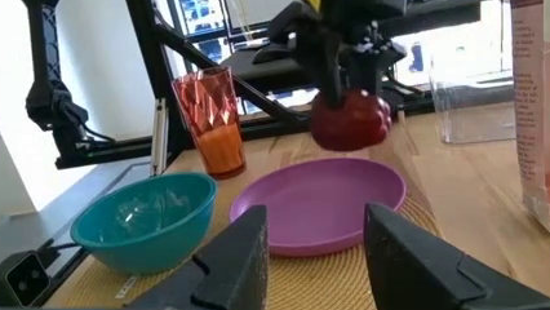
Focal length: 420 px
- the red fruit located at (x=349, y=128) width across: 8.3 cm.
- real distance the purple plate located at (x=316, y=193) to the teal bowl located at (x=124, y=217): 22.9 cm.
